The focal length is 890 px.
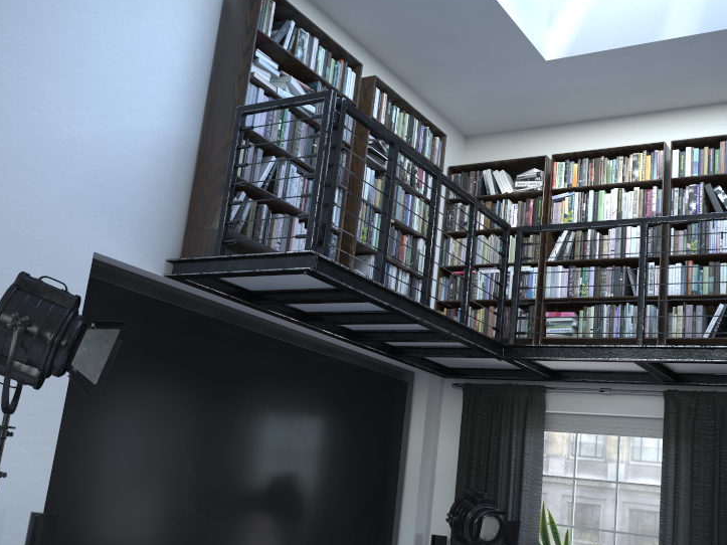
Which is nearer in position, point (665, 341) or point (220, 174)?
point (220, 174)

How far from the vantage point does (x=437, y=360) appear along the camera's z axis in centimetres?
683

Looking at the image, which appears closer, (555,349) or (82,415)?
(82,415)

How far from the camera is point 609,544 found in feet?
20.7

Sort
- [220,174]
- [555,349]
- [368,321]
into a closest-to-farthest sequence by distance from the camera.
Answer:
[220,174] → [368,321] → [555,349]

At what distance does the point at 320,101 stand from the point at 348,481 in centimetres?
291

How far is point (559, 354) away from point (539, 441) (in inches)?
42.1

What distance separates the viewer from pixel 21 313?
3125 millimetres

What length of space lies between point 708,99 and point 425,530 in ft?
12.7

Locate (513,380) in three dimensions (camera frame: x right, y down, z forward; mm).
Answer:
(1156, 834, 6874)

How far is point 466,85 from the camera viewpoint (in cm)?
676

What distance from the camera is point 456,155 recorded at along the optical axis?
752 cm

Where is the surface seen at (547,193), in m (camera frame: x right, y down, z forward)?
(1.42, -0.61, 6.89)

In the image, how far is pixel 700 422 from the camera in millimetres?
5948

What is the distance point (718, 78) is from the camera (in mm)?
6221

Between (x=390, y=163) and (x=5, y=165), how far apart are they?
197 centimetres

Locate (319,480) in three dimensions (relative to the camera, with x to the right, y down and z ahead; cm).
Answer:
(-29, 138, 592)

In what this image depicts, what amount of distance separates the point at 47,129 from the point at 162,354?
135 cm

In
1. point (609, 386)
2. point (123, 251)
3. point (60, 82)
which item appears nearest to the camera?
point (60, 82)

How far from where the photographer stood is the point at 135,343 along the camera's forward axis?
4.63 m

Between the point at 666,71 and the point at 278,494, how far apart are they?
153 inches

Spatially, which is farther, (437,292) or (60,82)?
(437,292)

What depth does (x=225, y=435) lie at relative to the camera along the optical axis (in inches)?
204
